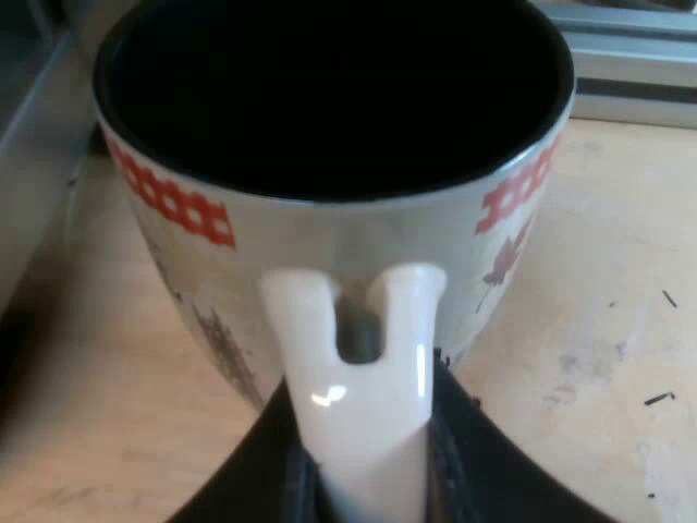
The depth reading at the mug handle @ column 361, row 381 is 9.1 centimeters.
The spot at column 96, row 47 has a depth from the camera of 21.5 centimeters.
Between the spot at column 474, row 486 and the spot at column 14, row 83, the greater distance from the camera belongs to the spot at column 14, row 83.
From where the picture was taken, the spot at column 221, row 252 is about 10.0 centimeters away.
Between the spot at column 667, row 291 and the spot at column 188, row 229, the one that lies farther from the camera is the spot at column 667, row 291.
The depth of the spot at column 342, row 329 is 10.5 centimeters.
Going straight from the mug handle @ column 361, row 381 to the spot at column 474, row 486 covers 2.3 centimeters.
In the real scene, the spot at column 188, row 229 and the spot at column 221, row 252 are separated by 0.6 centimeters, point to point.
